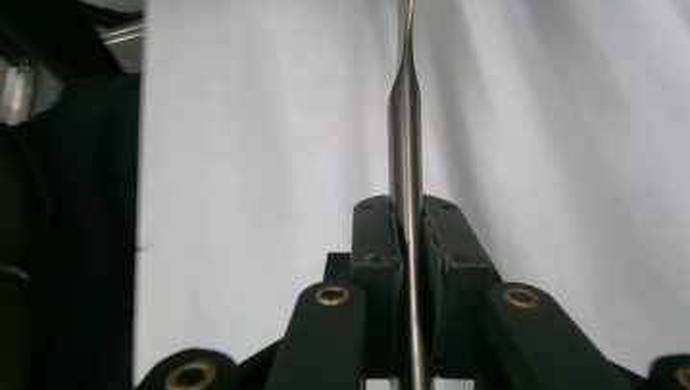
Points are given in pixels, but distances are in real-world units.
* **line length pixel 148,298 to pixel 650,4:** 230 mm
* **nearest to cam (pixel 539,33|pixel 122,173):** Pixel 539,33
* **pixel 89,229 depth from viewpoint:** 269 mm
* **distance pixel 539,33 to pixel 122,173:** 259 mm
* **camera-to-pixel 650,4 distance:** 167 mm
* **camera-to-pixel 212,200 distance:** 168 mm
